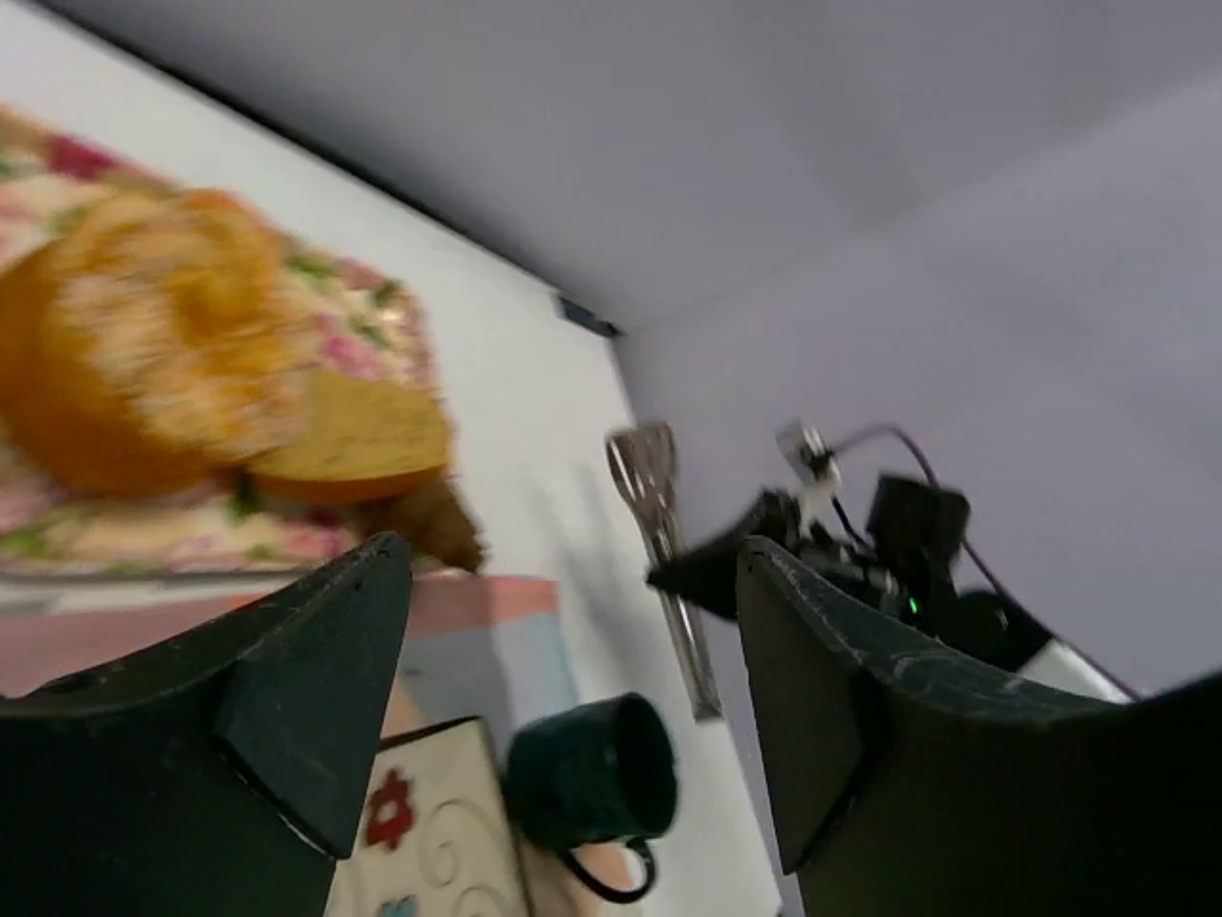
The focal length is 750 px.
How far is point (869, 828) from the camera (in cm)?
7.6
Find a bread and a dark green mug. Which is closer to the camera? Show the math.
Bread: at (354, 436), depth: about 39.6 cm
Dark green mug: at (592, 774), depth: about 44.9 cm
Compare the depths: 39.6 < 44.9
Closer: bread
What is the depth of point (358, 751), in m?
0.12
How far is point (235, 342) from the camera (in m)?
0.33
